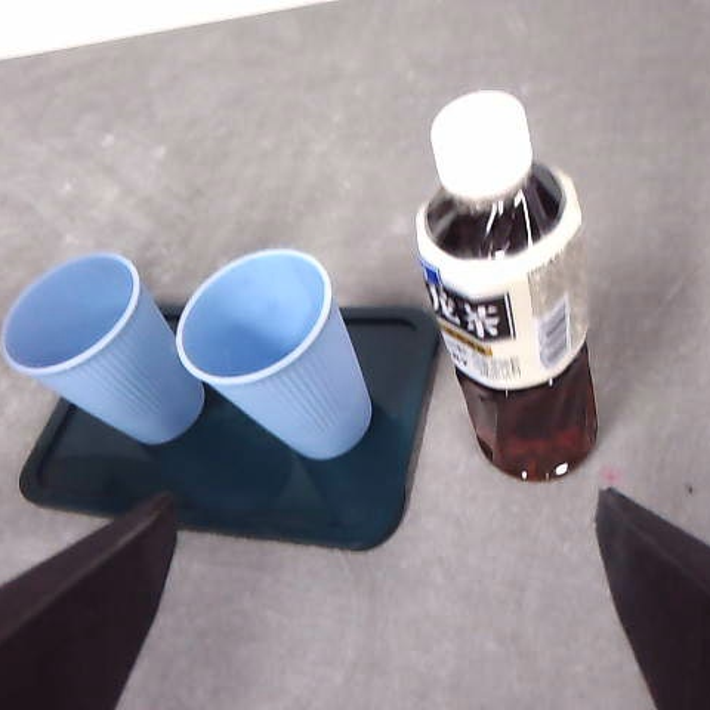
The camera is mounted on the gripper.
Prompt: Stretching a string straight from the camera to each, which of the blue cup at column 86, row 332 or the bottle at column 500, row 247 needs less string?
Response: The bottle

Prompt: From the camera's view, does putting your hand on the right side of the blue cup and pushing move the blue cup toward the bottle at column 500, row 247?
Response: No

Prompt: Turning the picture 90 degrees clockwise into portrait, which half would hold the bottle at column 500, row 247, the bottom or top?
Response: Bottom

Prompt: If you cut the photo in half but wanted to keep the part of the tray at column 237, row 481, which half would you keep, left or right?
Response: Left

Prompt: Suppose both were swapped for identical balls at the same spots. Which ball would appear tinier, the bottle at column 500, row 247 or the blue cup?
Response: The blue cup

